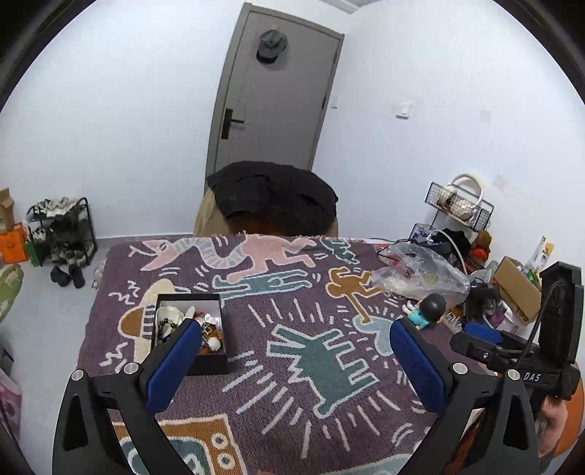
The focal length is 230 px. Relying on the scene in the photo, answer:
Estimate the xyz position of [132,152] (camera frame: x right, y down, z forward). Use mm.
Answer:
(-1159, -730, 1178)

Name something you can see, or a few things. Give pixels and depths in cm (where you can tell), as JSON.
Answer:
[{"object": "open black jewelry box", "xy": [215, 360], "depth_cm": 25.4}, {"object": "purple patterned blanket", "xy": [310, 402], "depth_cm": 27.3}, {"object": "clear plastic bag", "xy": [420, 272]}]

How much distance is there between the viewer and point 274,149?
165.4 centimetres

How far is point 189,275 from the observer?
0.441 meters

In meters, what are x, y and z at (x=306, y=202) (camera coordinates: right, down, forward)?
(0.041, -0.182, 0.789)

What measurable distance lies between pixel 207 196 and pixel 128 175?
113.7 cm

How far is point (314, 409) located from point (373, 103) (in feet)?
5.051

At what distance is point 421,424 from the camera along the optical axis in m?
0.244

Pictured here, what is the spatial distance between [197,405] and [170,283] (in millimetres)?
258

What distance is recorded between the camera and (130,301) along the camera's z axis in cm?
33.4

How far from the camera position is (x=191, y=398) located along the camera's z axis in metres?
0.234

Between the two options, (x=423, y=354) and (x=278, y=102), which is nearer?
(x=423, y=354)

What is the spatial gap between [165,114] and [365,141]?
1374 millimetres

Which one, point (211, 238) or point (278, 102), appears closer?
point (211, 238)

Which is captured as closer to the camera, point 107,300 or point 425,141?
point 107,300

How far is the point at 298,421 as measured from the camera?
0.794 feet

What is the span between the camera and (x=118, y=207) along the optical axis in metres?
1.334

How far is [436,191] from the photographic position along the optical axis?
75.8cm
